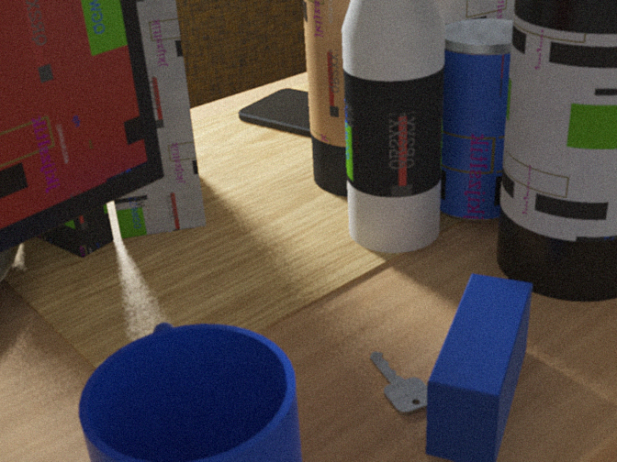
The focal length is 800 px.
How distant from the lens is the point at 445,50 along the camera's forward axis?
49.3 cm

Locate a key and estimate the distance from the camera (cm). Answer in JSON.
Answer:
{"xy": [401, 389], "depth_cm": 40.1}

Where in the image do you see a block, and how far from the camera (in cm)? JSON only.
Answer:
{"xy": [477, 370], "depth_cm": 34.8}

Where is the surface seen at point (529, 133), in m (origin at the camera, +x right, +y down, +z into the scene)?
(0.118, -0.052, 0.432)

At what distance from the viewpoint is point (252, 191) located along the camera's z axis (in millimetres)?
602

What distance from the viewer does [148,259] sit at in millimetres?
523

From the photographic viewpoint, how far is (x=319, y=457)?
367 mm

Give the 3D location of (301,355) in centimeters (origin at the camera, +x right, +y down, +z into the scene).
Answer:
(-0.4, 6.7, 43.3)

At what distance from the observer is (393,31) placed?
0.445 m

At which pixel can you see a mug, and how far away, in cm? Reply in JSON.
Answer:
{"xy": [193, 399], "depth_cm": 33.3}

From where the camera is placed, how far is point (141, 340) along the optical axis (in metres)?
0.311

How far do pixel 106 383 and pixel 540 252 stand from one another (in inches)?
10.40

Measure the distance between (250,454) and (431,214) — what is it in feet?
0.928

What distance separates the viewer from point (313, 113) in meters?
0.574

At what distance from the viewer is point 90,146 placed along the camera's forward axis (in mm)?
365

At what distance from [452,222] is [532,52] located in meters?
0.158

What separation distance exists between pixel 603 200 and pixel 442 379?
153 millimetres
